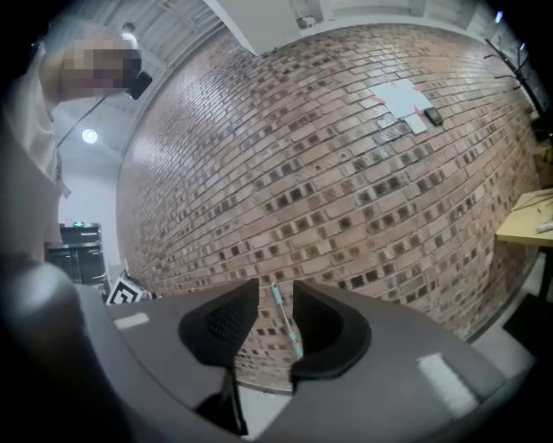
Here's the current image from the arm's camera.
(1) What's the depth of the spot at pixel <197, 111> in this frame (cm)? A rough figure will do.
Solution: 83 cm
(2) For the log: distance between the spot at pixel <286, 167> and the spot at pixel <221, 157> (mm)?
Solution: 413 mm
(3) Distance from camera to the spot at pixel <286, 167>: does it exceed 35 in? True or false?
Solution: False
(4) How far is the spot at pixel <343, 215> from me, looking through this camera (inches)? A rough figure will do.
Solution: 18 in
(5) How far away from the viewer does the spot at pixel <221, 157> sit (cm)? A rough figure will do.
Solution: 69 cm
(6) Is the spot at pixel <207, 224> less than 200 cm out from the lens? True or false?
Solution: True
